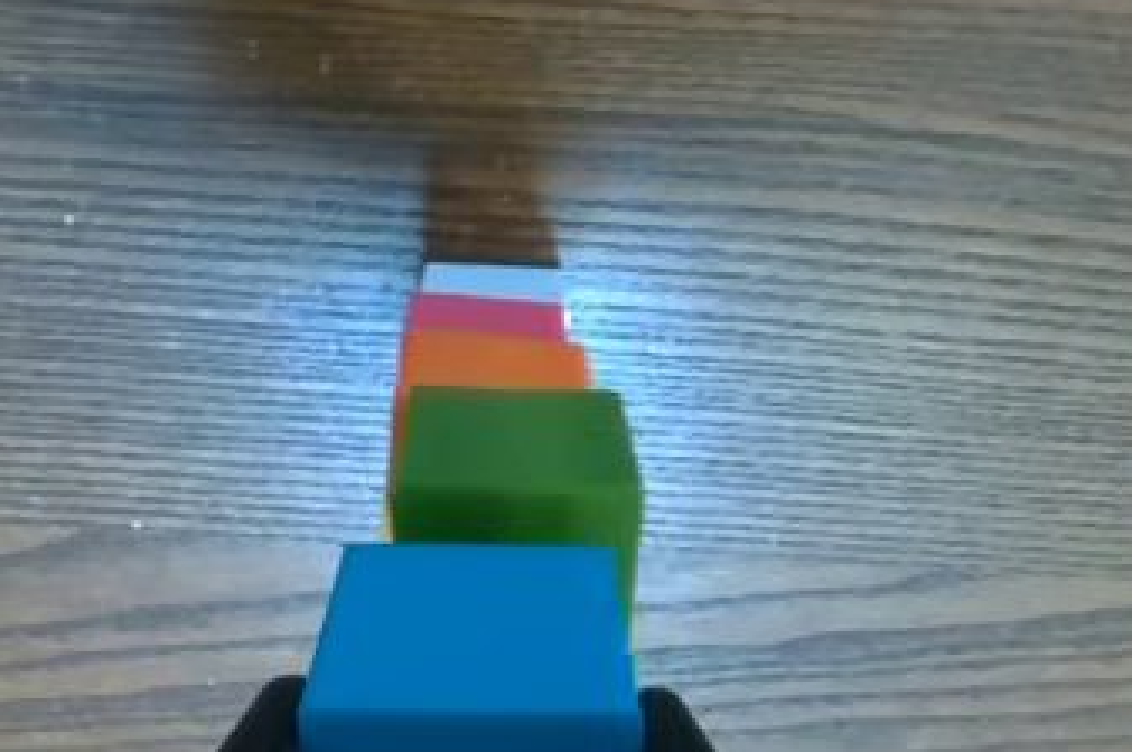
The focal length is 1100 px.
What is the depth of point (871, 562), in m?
0.230
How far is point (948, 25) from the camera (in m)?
0.189
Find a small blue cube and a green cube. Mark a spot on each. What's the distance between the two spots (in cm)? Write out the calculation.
Small blue cube: at (465, 713), depth ≈ 8.1 cm
Green cube: at (518, 471), depth ≈ 11.5 cm
Gap in the image plane ≈ 1.7 cm
Depth gap = 11.5 - 8.1 = 3.4 cm
Straight-line distance = √(gap in the image plane² + depth gap²) = √(1.7² + 3.4²) = 3.8 cm
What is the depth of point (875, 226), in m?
0.203
